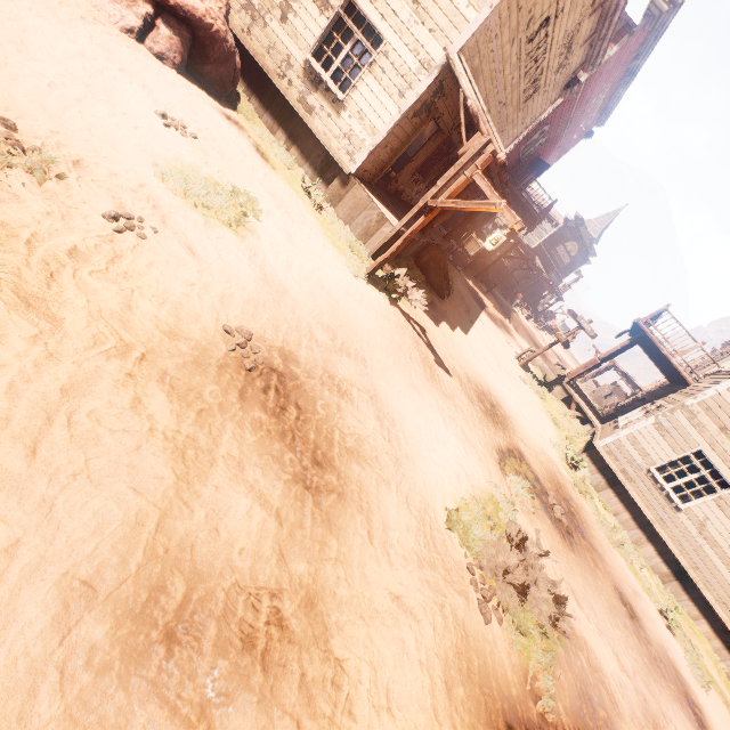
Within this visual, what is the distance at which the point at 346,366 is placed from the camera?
214 inches

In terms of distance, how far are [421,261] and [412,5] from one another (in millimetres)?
6522

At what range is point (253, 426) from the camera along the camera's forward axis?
11.5ft

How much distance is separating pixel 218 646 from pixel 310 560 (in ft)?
3.11

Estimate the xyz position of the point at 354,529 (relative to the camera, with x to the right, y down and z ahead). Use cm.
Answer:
(-11, 165, 364)

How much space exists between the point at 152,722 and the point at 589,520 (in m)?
11.2

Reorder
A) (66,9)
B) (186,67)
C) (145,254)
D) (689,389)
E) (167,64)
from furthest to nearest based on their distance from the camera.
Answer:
(689,389)
(186,67)
(167,64)
(66,9)
(145,254)

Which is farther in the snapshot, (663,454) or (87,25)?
(663,454)

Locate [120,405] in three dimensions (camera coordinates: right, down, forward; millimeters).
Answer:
(-1807, 299, 2695)

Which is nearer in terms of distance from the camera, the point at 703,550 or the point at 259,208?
the point at 259,208

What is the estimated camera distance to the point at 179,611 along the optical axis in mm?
2207

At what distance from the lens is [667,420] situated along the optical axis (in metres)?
11.8

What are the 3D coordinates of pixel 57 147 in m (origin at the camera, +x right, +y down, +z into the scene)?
(-3.19, -2.25, 3.79)

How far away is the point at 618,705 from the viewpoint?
17.3ft

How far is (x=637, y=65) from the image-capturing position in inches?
747

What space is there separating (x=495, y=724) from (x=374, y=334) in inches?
211

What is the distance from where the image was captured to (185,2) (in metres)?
6.88

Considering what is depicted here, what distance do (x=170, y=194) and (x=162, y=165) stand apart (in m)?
0.61

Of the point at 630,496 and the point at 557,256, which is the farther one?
the point at 557,256

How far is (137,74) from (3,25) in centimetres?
200

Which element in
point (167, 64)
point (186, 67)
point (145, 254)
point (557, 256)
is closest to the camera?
point (145, 254)

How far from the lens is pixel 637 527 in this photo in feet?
40.0

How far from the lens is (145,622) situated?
207 cm
